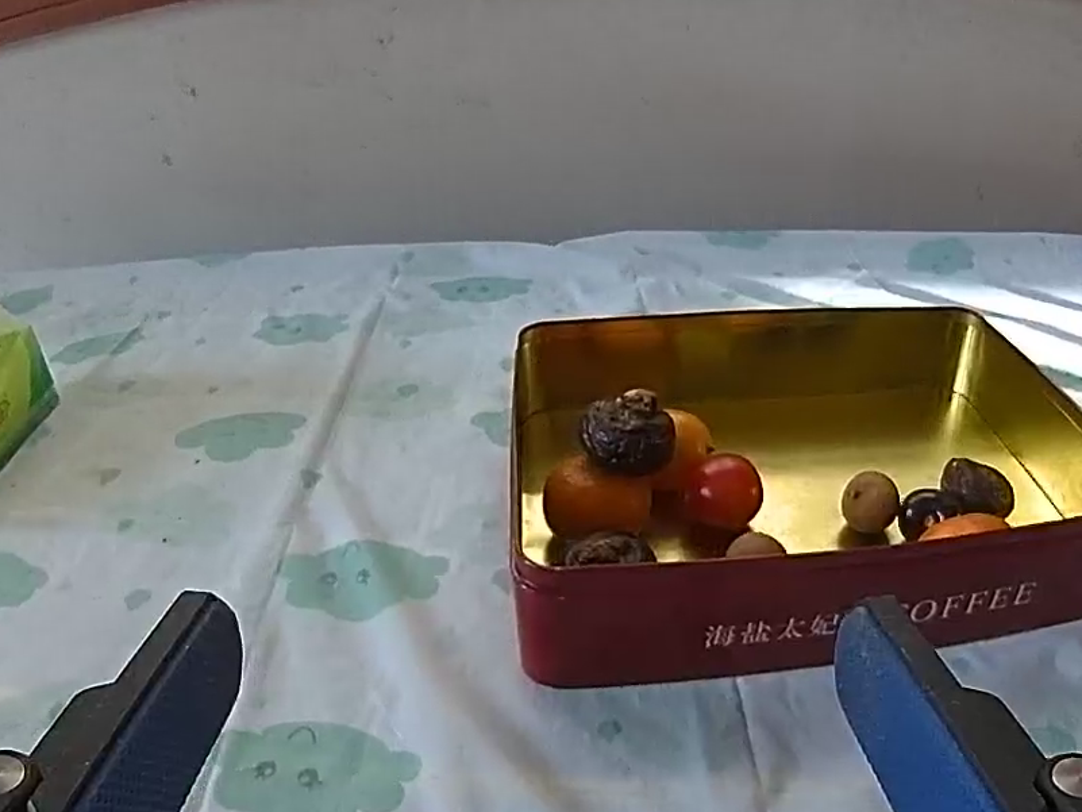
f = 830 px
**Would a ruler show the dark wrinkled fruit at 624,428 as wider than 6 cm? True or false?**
false

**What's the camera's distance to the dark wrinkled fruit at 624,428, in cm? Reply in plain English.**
Somewhere near 30.1 cm.

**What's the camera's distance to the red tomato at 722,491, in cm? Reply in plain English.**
31.4 cm.

